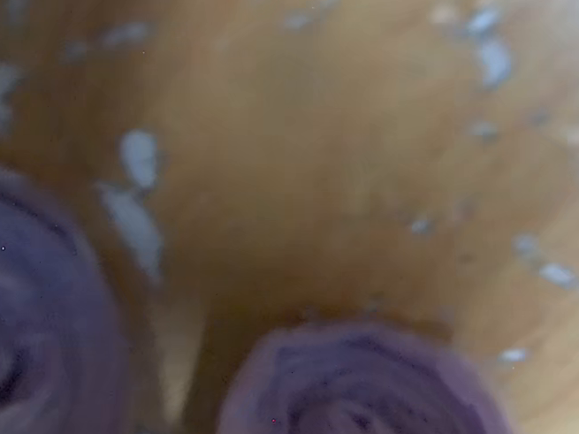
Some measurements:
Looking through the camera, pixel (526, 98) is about 5.5 centimeters away.
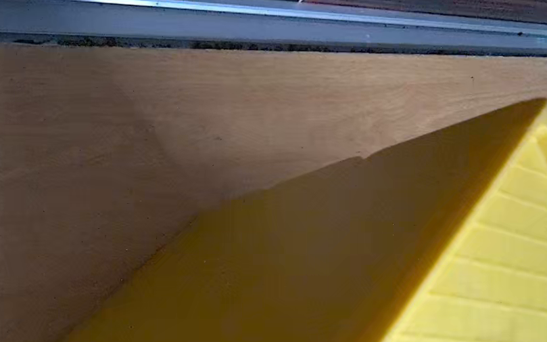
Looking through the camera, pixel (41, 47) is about 29.2 centimeters away.
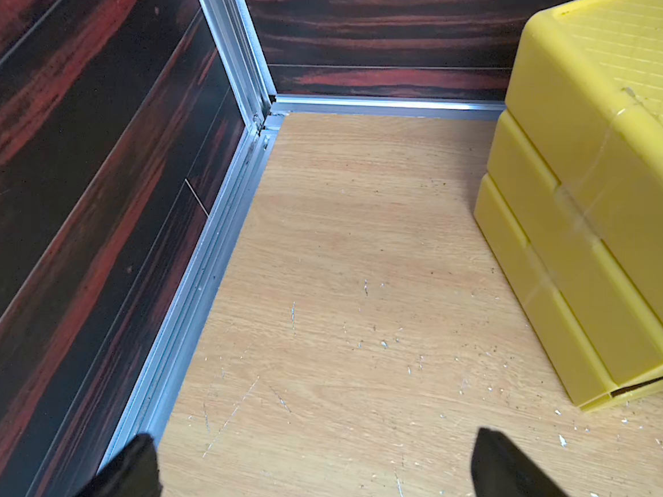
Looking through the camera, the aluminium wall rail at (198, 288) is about 46.8 centimeters away.
